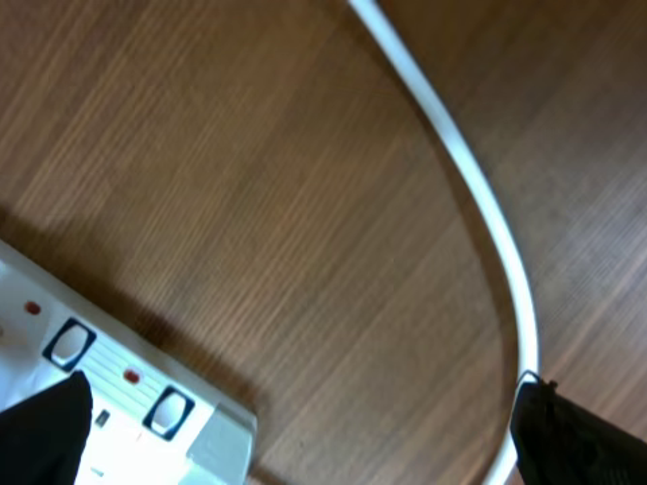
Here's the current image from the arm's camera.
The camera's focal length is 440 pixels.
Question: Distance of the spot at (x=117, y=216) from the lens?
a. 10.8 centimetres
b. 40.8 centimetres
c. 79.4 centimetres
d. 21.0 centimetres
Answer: d.

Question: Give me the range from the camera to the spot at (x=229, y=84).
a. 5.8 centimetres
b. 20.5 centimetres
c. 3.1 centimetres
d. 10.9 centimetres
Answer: b.

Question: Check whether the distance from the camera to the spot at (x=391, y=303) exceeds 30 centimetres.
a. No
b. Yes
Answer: a.

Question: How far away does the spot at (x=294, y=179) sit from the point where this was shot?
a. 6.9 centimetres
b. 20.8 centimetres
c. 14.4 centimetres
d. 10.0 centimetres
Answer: b.

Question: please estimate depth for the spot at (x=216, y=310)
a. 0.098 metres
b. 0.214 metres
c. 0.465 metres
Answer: b.

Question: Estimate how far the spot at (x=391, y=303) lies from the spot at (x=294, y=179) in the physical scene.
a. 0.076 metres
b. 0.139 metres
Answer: a.

